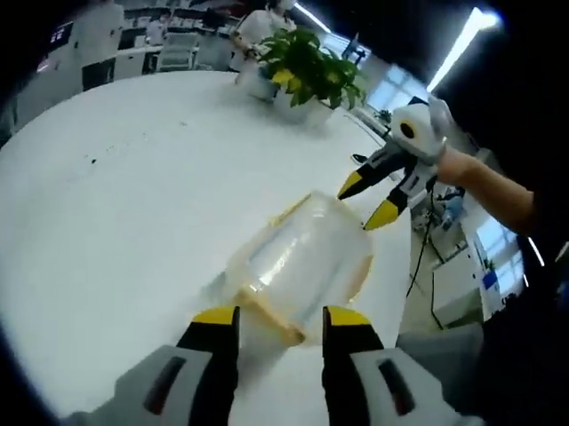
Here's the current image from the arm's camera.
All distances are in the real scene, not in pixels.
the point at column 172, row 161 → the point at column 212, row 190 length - 9.3 centimetres
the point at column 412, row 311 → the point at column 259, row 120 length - 243.0 centimetres
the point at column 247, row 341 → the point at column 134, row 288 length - 12.9 centimetres
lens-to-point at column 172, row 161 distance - 26.0 centimetres
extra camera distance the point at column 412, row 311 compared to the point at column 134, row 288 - 149.5 centimetres
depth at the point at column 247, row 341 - 16.2 centimetres
